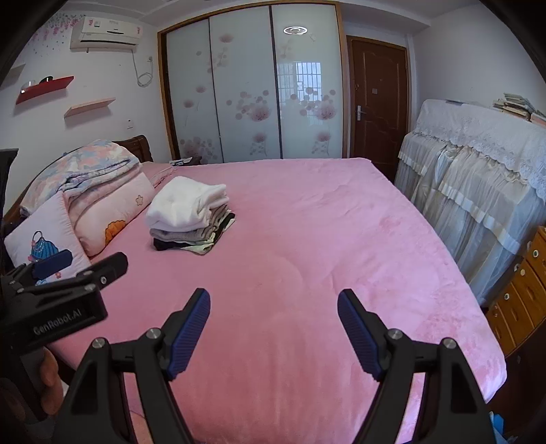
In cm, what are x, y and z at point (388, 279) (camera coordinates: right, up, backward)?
(32.4, -12.4, -51.8)

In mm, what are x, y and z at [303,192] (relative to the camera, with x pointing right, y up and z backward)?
(154, 226, -1059)

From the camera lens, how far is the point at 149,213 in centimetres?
66.9

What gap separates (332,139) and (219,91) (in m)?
1.35

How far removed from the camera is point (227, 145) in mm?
2218

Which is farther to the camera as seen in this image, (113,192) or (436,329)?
(113,192)

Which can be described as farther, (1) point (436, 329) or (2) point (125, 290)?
(2) point (125, 290)

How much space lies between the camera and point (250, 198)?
3.414 feet

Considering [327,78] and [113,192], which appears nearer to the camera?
[113,192]

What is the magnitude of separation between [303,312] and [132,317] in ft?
1.54

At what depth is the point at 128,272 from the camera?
2.033 ft

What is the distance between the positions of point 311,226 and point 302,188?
15.46 inches

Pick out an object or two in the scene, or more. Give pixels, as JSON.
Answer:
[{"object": "small pink cushion", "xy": [48, 239]}]

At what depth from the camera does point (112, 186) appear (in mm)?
813

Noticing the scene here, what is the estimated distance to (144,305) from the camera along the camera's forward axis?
0.50 meters

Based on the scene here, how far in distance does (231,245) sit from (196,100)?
2.13 metres

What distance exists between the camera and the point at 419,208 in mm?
1308

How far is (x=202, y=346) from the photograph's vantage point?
0.40 meters
